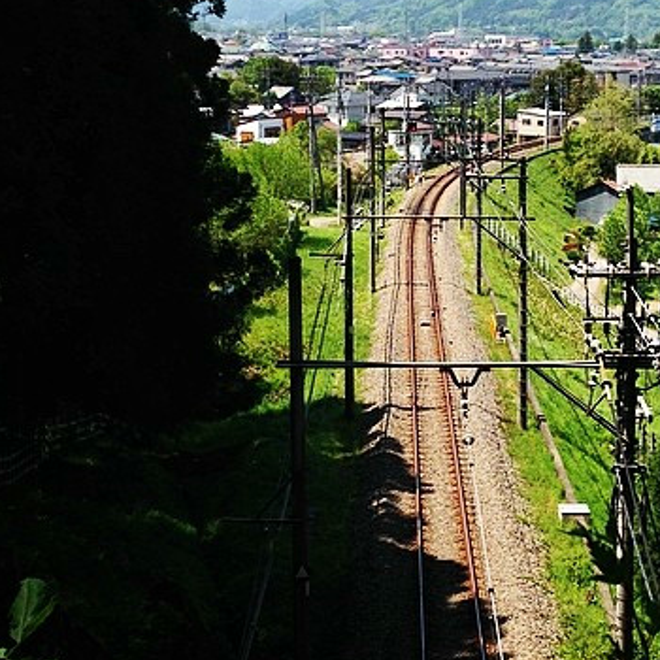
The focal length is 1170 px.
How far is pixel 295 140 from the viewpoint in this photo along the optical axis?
6561 centimetres

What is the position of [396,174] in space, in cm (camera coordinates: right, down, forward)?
(439, -1023, 7661)

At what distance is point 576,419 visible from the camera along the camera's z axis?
27820 millimetres

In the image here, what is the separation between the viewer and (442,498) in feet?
69.2

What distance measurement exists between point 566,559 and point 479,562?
1.52 meters

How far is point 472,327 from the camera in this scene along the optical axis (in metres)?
31.9

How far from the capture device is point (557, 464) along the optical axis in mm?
23040

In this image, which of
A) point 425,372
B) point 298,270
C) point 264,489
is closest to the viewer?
point 298,270

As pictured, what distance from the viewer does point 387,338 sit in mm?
30473

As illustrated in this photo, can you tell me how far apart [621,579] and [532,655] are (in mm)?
14415

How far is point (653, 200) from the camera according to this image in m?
46.3

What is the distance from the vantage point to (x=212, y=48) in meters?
22.8

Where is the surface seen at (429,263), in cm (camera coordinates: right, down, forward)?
(346, -234, 4089)

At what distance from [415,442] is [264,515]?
4.75 meters

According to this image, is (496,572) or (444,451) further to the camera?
(444,451)

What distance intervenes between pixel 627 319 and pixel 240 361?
50.0 feet

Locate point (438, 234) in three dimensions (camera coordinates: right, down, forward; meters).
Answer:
(4.39, -3.86, 47.27)

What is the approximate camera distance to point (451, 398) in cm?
2630

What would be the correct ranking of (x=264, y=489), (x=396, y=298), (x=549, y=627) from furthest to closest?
(x=396, y=298) > (x=264, y=489) > (x=549, y=627)

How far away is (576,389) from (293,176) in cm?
3152

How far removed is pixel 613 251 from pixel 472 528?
20.5 meters

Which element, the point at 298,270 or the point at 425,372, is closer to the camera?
the point at 298,270

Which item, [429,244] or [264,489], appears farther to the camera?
[429,244]
